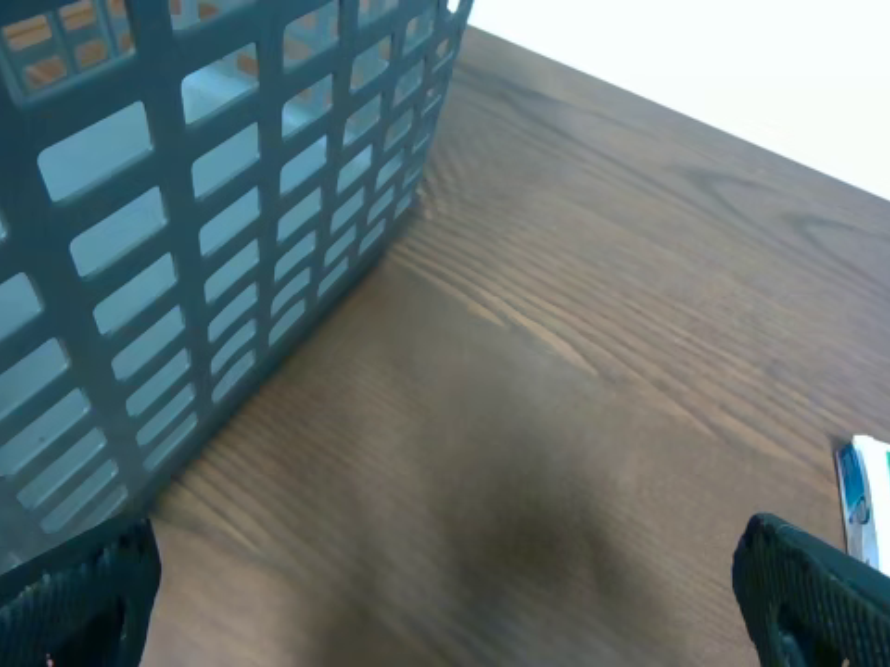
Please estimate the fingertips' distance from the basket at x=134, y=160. about 10.5 cm
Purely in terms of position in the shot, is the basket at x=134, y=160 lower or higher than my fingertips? higher
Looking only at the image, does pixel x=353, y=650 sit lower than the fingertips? yes
